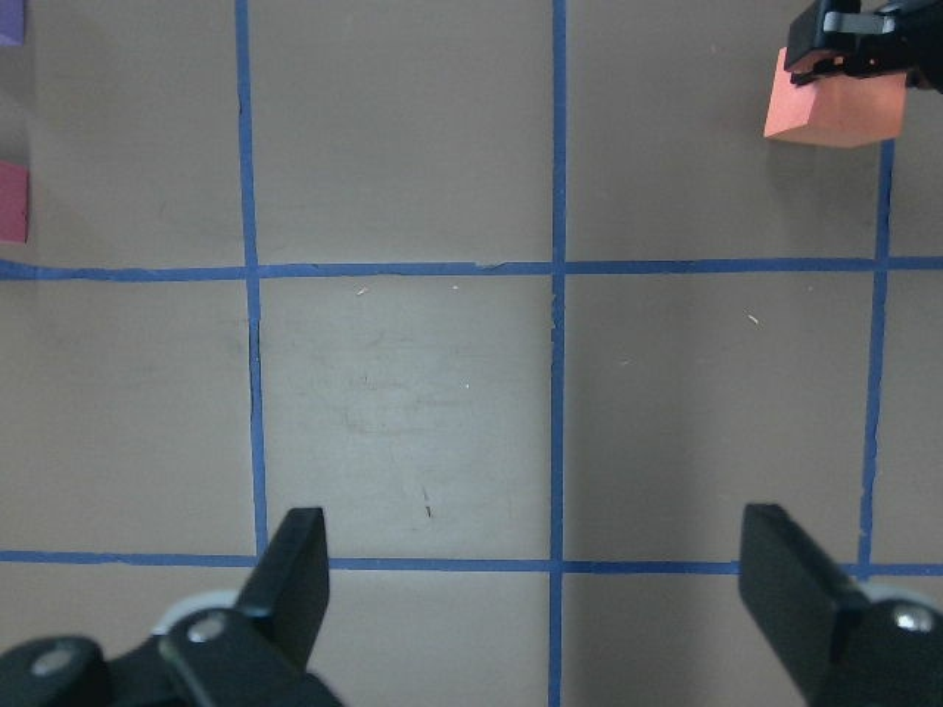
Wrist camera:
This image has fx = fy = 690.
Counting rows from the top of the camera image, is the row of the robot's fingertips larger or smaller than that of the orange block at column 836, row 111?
Larger
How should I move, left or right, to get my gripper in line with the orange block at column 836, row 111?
Right
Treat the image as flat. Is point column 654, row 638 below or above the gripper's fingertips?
Below
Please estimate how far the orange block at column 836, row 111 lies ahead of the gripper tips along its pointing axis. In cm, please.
31.0 cm
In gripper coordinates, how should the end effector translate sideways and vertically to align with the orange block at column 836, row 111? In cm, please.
Right: 20.3 cm, up: 13.0 cm
